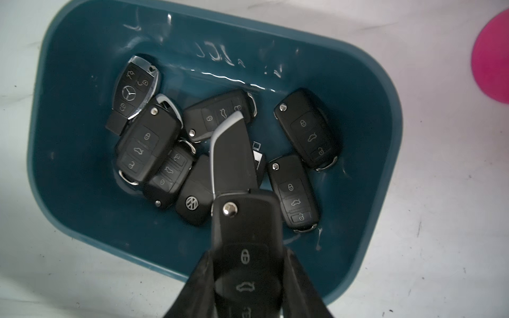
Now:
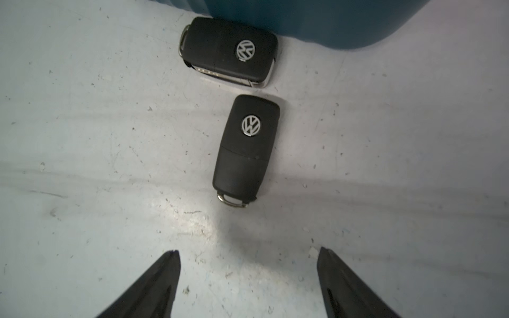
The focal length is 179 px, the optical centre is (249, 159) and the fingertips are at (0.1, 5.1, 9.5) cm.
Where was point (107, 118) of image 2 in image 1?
[121, 273]
